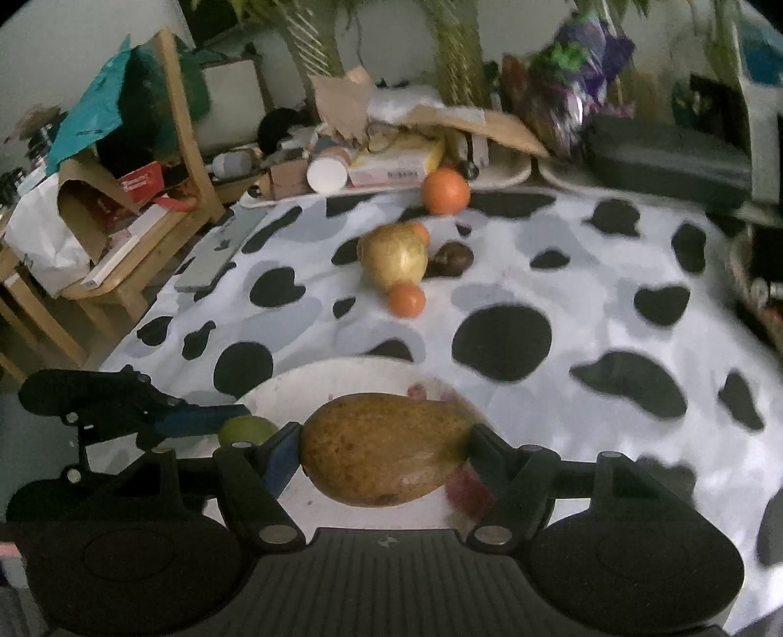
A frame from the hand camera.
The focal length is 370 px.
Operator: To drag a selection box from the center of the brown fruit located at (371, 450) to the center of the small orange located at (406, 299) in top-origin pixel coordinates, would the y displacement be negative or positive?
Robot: Negative.
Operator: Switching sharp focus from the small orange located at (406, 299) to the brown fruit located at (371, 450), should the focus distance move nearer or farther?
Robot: Nearer.
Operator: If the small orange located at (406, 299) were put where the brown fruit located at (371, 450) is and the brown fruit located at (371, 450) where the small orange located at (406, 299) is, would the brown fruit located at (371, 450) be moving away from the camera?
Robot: Yes.
